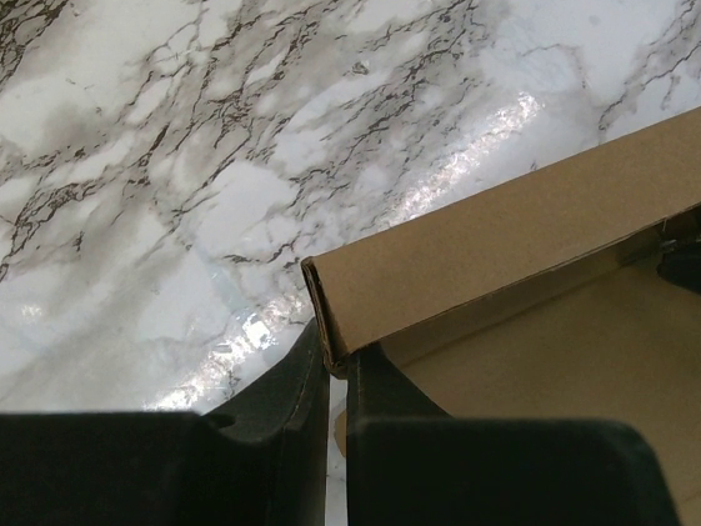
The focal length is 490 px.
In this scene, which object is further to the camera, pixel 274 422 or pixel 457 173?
pixel 457 173

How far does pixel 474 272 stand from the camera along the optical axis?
109 millimetres

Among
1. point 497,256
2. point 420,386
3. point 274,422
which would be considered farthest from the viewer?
point 420,386

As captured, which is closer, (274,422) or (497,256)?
(274,422)

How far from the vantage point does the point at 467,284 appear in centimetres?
10.8

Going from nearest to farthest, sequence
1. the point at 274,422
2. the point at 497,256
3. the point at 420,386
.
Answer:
1. the point at 274,422
2. the point at 497,256
3. the point at 420,386

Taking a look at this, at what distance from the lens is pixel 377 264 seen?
11.1 centimetres

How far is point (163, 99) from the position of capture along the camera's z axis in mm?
200

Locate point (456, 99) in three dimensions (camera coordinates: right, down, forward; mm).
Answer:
(43, -66, 197)

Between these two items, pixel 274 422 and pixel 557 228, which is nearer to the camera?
pixel 274 422

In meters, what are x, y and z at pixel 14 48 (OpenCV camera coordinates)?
(-0.139, -0.089, 0.204)

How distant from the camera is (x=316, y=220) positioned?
194 millimetres

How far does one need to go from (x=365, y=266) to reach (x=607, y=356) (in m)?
0.129

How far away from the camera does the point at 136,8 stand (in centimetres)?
20.5

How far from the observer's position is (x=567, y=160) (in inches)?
4.58

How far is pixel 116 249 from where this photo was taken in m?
0.195

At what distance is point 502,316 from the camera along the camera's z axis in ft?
0.627

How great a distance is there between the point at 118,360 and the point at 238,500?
0.169 meters

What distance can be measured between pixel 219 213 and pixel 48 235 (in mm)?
69

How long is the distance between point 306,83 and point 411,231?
11.4 centimetres

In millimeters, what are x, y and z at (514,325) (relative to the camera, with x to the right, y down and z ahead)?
(65, 25, 191)

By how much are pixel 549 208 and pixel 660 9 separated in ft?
0.497
